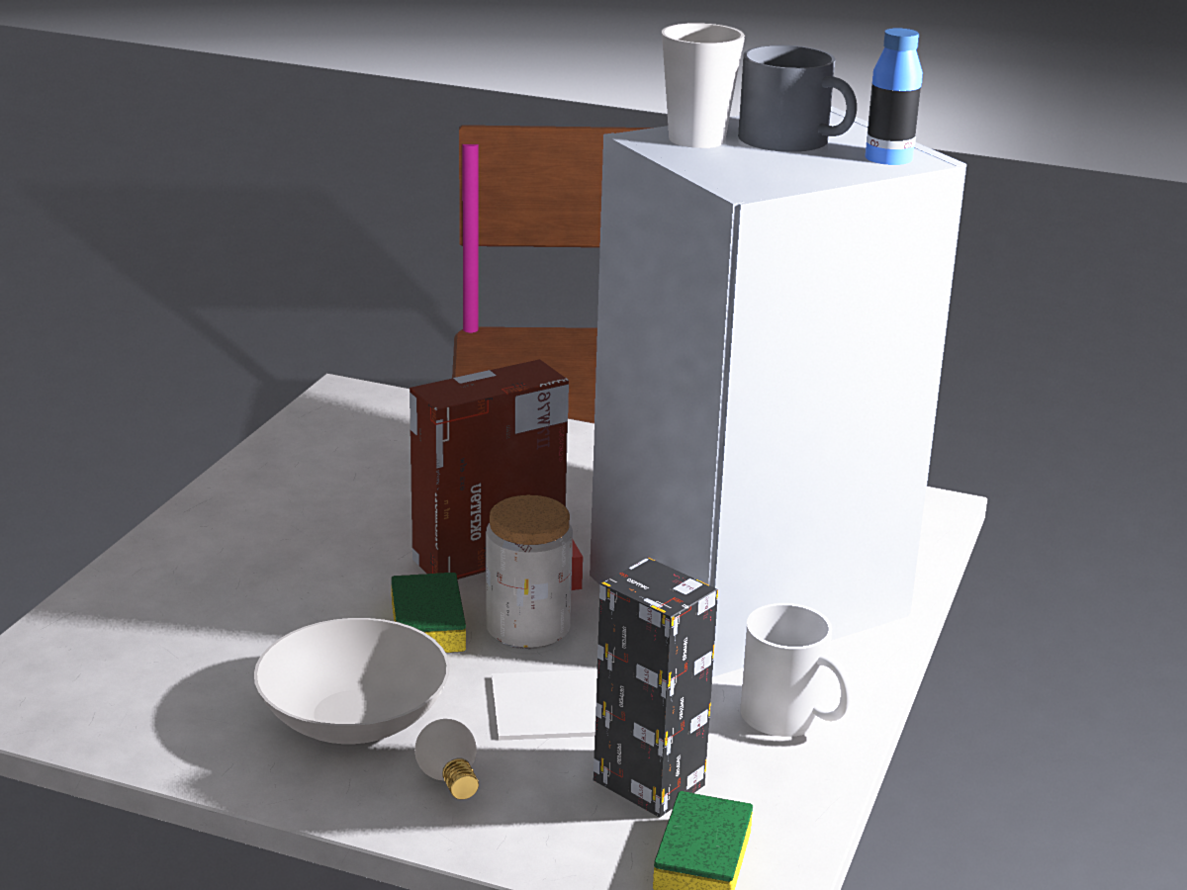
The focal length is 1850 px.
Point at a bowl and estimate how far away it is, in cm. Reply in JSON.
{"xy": [352, 678], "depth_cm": 176.8}
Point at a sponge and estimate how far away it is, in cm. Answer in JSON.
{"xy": [702, 844], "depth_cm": 152.6}
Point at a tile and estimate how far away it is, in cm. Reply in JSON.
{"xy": [545, 704], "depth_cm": 174.3}
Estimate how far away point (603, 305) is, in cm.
182.0
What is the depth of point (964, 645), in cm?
339.1
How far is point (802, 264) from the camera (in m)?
1.646
